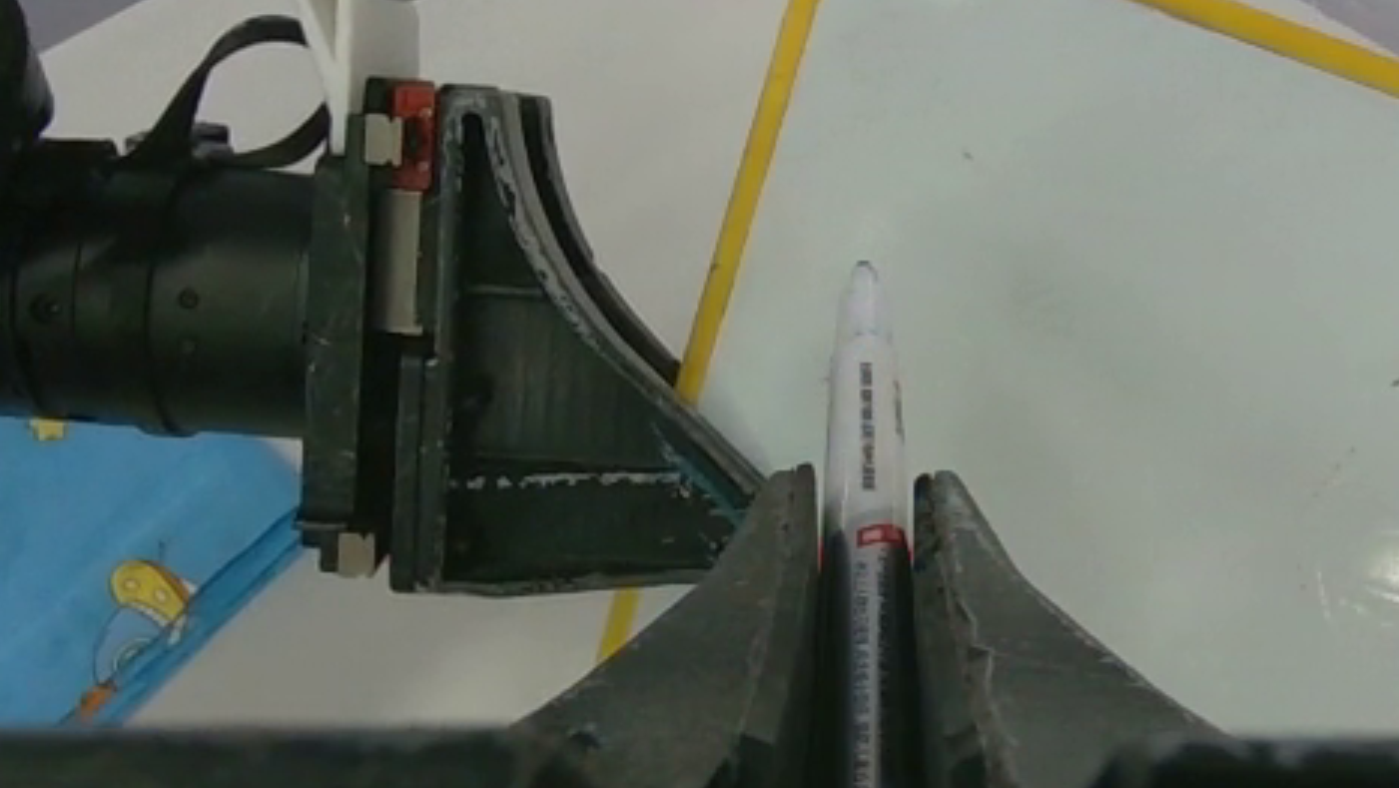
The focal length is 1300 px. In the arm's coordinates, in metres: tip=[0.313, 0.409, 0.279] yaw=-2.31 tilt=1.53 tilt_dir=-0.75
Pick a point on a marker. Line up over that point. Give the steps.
Marker: at (855, 411)
Going straight down, the gripper lands at: (869, 494)
Gap right in the image ~ -0.001 m
Gap up in the image ~ 0.016 m
Image right, in the arm's axes = (cos(yaw), sin(yaw)) = (cos(-2.31), sin(-2.31)) = (-0.674, -0.739)
Image up, in the arm's axes = (-sin(yaw), cos(yaw)) = (0.739, -0.674)
Move = gap right * image right + gap up * image up = -0.001 * (-0.674, -0.739) + 0.016 * (0.739, -0.674) = (0.012, -0.010) m
Goal = tip + move = (0.313, 0.409) + (0.012, -0.010) = (0.325, 0.399) m
Length of the move = sqrt(0.012**2 + (-0.010)**2) = 0.016 m
Lined up before the move (within 0.02 m)? 0.016 < 0.02, so yes
